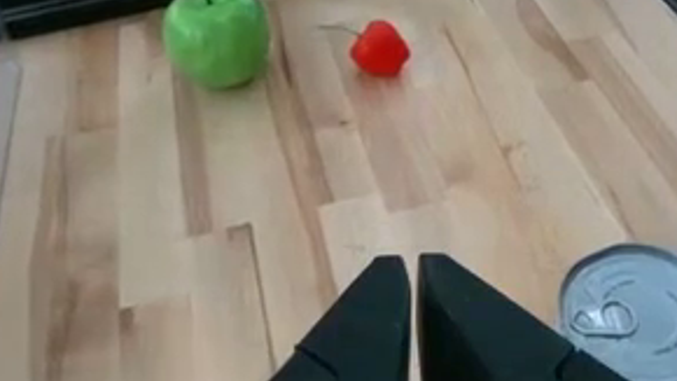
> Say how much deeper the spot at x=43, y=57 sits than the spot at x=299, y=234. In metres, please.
0.163 m
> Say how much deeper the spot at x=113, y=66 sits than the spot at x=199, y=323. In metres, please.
0.181 m
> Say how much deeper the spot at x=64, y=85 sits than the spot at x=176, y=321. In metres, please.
0.167 m
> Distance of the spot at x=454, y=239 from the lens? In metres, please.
0.470 m
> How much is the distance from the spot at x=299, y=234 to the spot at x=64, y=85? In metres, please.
0.268 m
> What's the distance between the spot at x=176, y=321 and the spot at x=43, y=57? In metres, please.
0.318 m
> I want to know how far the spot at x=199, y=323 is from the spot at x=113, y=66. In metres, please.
0.278 m
